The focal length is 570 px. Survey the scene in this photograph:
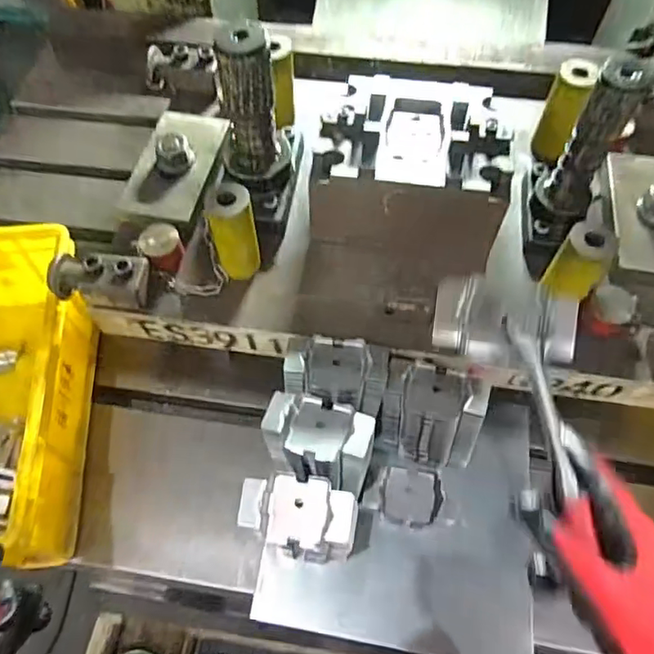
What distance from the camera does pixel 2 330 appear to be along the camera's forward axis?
700mm

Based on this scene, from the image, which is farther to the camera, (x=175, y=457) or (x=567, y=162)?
(x=175, y=457)

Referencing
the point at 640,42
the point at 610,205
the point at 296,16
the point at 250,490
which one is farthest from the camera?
the point at 296,16

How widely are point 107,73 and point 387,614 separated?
0.899 metres

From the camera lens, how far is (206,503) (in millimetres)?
586

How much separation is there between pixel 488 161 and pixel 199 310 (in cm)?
30.4

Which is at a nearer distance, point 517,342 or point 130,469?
point 517,342

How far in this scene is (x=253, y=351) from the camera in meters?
0.570

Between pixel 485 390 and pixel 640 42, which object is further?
pixel 640 42

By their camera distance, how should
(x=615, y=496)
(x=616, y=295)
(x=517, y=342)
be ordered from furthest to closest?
(x=616, y=295) > (x=517, y=342) > (x=615, y=496)

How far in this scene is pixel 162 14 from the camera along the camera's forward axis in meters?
0.908

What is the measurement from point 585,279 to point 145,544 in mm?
488

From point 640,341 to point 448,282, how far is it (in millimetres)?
259

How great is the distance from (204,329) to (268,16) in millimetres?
1432

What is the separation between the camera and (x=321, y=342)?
20.63 inches

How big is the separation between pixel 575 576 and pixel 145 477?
17.27 inches

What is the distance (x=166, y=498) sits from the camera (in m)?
0.588

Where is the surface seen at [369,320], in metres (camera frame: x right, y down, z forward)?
(0.041, -0.006, 0.546)

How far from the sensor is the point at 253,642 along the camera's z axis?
63.2cm

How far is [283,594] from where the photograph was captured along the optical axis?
1.772 feet

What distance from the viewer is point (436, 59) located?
859 millimetres

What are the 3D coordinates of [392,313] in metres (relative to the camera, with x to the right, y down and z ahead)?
(0.064, -0.013, 0.557)

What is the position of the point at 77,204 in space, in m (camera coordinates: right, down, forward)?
(-0.328, -0.160, 0.739)
